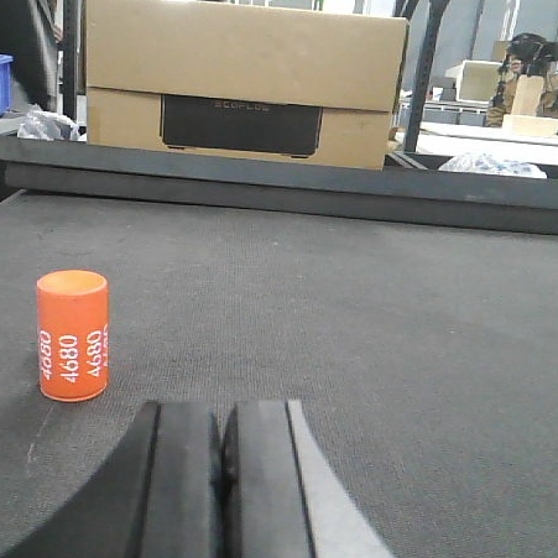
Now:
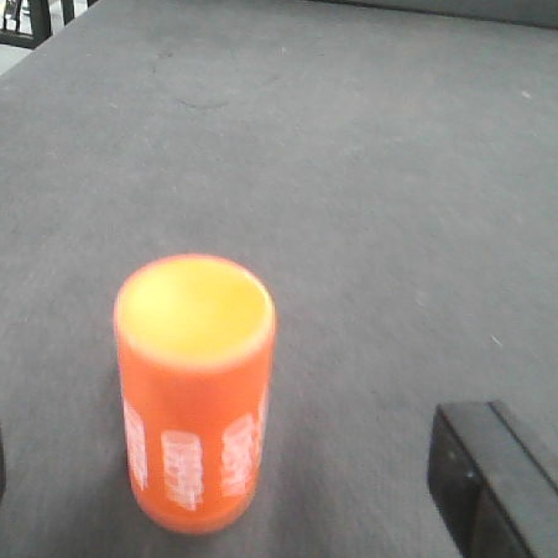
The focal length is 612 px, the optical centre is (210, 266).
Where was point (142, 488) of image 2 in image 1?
[48, 377]
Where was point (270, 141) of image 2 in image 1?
[117, 268]
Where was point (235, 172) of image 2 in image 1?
hidden
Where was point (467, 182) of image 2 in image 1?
[233, 281]
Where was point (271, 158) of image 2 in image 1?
[117, 275]
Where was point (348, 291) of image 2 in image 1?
[160, 325]
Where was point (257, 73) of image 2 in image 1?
[109, 238]
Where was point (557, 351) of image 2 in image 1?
[269, 340]
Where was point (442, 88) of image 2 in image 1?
[225, 242]
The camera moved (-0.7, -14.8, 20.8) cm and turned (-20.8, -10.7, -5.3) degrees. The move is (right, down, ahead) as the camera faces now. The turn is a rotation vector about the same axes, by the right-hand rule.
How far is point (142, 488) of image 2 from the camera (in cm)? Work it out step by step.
Same point in image 1: (48, 377)
Lens distortion: small
Corrected for the turn = (48, 377) rotated by (20.8, 10.7, 5.3) degrees = (167, 142)
Disparity in y = 142 - 488 = -346 px
Pixels from centre = 142 - 266 = -124 px
Depth = (focal length · move down - pixels from centre · move ahead) / disparity = (612 · (-14.8) - (-124) · 20.8) / (-346) = (-9057.6 - (-2579.2)) / (-346) = -6478.4 / (-346) = 18.7 cm
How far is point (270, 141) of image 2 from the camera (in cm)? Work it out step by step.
Same point in image 1: (117, 268)
Lens distortion: small
Corrected for the turn = (117, 268) rotated by (20.8, 10.7, 5.3) degrees = (242, 33)
Disparity in y = 33 - 141 = -108 px
Pixels from centre = 33 - 266 = -233 px
Depth = (focal length · move down - pixels from centre · move ahead) / disparity = (612 · (-14.8) - (-233) · 20.8) / (-108) = (-9057.6 - (-4846.4)) / (-108) = -4211.2 / (-108) = 39.0 cm
